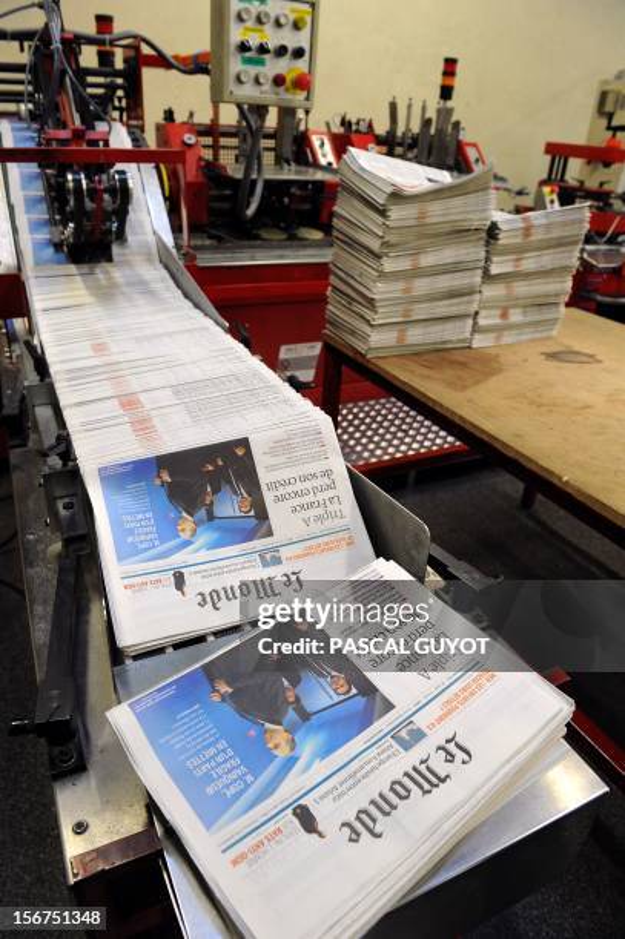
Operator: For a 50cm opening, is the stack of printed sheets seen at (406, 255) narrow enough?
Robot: Yes
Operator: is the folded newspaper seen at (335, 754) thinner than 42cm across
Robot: Yes
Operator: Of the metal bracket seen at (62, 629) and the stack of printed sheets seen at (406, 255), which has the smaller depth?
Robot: The metal bracket
